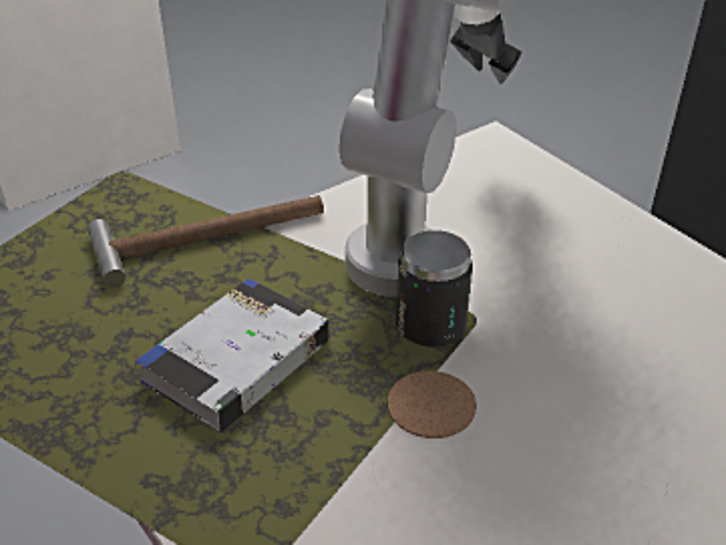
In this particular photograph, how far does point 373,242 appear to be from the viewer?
1.096m

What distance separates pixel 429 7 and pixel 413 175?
0.173 metres

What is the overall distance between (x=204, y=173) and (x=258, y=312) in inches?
56.96

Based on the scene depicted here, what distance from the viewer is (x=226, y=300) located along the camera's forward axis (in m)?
1.051

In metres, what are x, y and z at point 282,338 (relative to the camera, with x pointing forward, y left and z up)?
(1.001, 0.088, -0.073)

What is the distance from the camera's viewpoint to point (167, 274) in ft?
3.730

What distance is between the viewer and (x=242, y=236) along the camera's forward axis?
119.9 centimetres

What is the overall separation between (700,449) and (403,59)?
1.652 feet

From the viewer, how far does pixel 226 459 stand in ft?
2.984

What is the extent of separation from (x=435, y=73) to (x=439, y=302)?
24.2 centimetres

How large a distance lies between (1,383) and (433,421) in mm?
466

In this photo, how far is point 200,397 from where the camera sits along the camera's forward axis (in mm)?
933

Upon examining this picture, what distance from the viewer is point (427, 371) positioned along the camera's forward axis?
1.001m

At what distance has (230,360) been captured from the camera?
974 mm

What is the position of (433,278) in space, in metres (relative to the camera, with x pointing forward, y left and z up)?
(0.972, -0.074, -0.007)

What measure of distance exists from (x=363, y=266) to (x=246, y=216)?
190mm

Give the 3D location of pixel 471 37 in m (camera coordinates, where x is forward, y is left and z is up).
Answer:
(1.166, -0.136, 0.294)

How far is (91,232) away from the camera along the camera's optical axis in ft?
3.830
